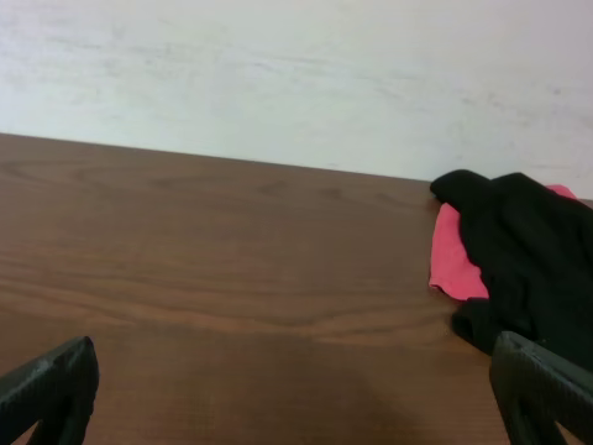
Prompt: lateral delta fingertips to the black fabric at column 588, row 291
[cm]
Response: Right 30.0 cm.

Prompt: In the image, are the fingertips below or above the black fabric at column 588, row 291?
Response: Below.

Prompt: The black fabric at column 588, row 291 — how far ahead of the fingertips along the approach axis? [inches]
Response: 10.5 in.

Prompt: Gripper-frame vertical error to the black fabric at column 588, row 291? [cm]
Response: Down 16.0 cm.

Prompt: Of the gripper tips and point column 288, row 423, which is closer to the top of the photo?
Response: The gripper tips.

